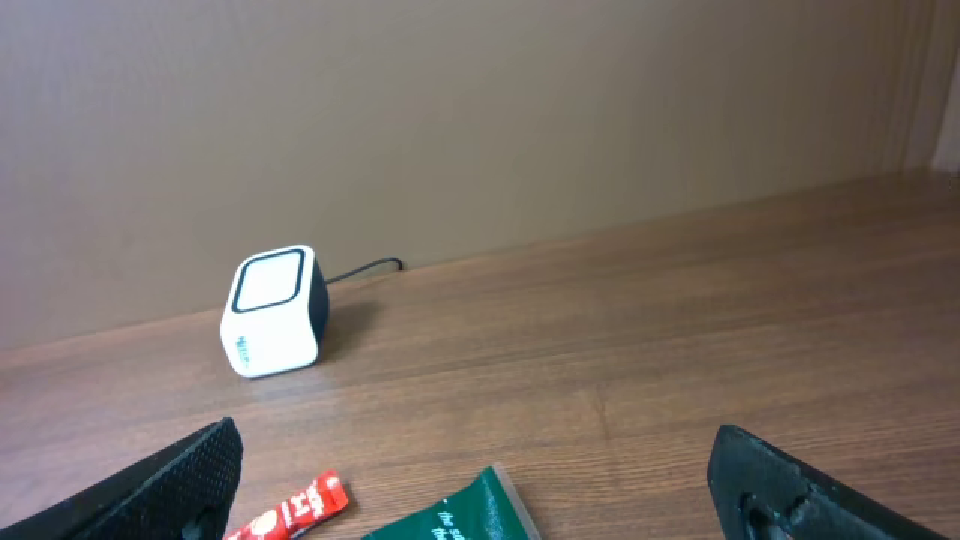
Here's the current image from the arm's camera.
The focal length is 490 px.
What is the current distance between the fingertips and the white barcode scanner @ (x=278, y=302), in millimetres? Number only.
423
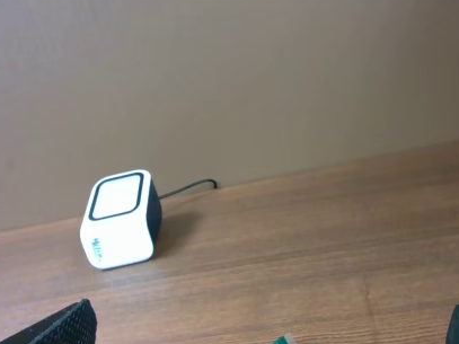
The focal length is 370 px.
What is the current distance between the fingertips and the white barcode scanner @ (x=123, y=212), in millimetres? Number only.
423
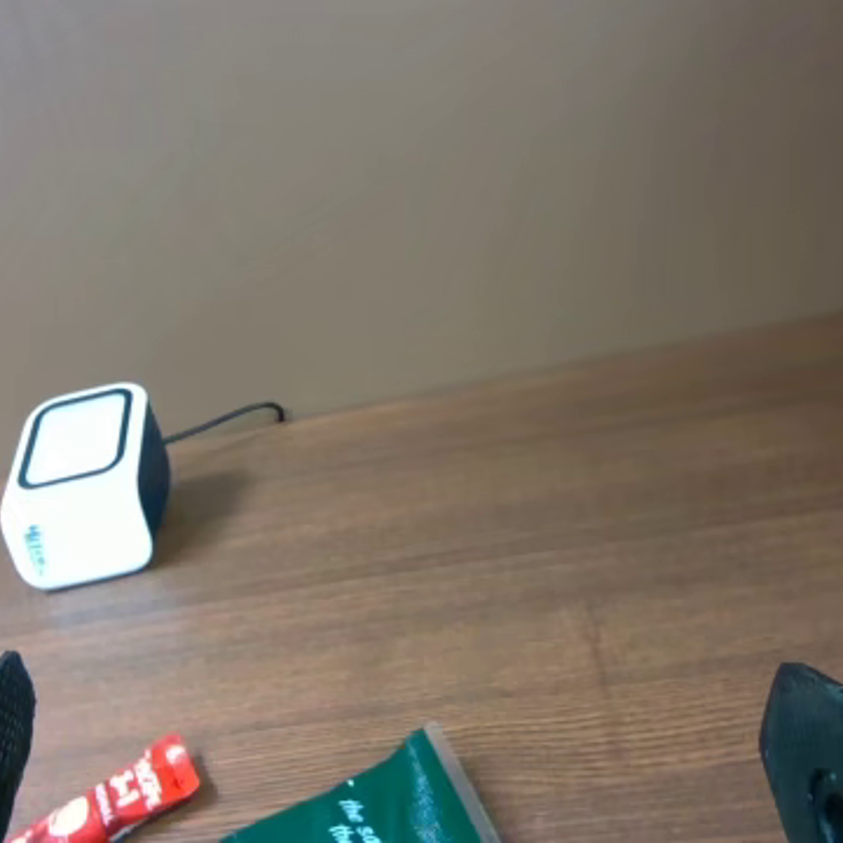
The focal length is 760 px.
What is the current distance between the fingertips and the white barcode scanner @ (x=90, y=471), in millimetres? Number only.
423
